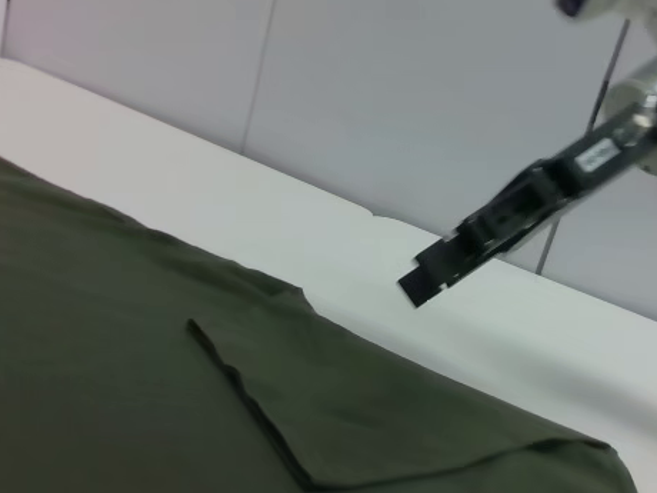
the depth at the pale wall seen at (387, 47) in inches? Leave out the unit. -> 36.6
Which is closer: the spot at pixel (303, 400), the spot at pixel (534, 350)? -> spot at pixel (303, 400)
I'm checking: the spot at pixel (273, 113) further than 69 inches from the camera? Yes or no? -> No.
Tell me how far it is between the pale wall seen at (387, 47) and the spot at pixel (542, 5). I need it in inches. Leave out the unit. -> 6.6
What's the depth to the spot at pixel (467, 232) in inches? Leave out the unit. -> 19.2
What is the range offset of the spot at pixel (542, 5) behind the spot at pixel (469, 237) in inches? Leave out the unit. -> 13.9
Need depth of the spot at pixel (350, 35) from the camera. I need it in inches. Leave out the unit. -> 37.4
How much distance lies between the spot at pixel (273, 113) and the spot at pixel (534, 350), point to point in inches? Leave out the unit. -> 18.5
